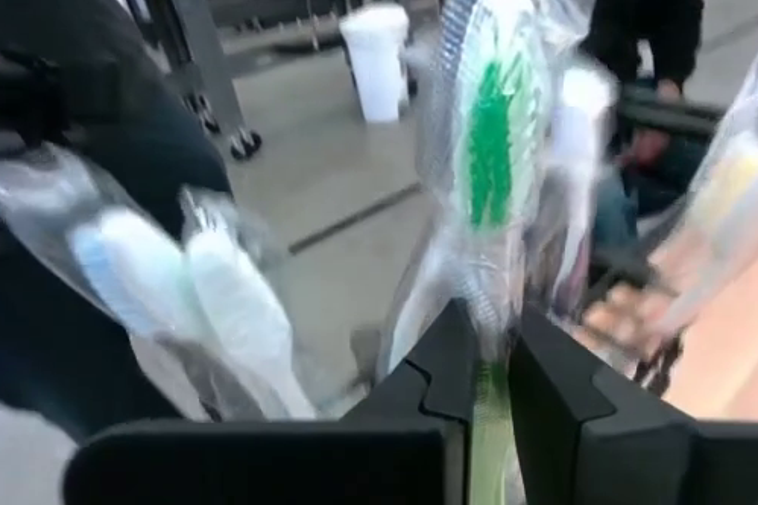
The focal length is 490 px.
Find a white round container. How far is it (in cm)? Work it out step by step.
Position in the image: (375, 26)
Endpoints: (374, 3), (374, 122)
Size in pixels = 122 - 3 = 119 px
Actual size ~ 67.7 cm
Distance = focal length * actual size / size in pixels = 490 * 67.7 / 119 = 278.8 cm
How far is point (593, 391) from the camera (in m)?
0.066
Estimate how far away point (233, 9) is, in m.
2.942
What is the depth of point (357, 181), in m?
2.370
